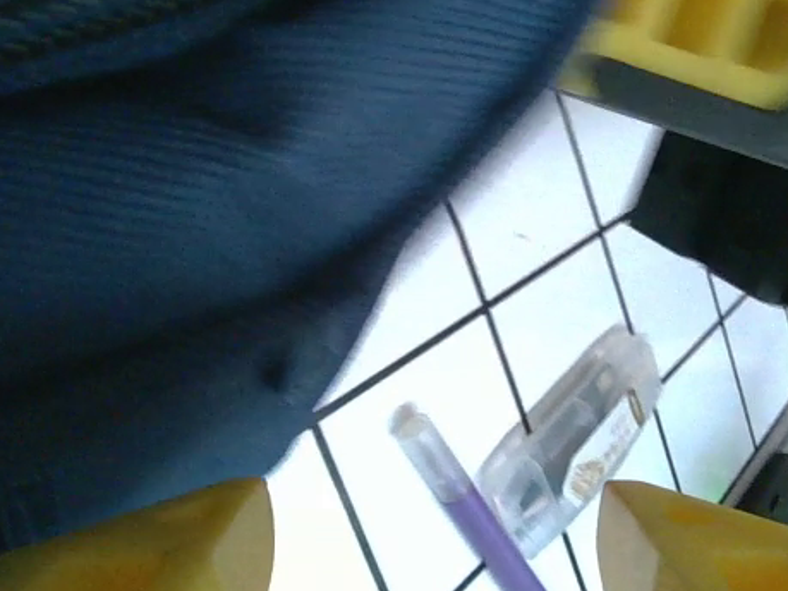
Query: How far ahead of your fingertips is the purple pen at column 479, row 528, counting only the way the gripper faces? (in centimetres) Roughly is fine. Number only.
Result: 14
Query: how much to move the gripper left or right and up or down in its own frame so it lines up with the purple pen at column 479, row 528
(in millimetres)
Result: right 22 and down 156
